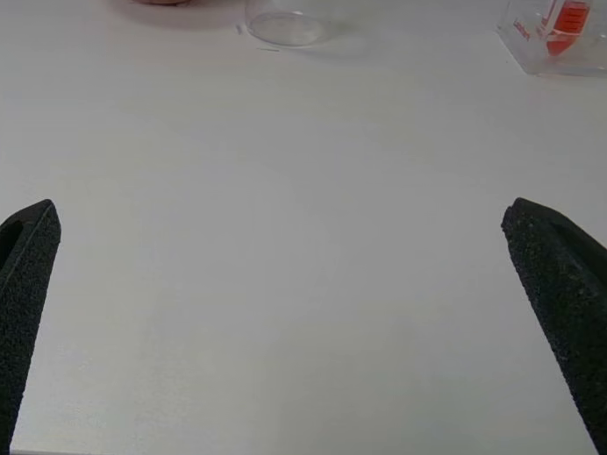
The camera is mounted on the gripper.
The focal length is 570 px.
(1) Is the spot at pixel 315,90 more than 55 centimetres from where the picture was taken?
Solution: No
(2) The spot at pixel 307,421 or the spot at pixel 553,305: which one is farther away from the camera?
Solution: spot at pixel 307,421
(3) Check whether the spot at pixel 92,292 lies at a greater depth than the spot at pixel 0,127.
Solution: No
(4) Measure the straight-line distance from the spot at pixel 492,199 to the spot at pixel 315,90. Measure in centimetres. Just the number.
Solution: 15.2
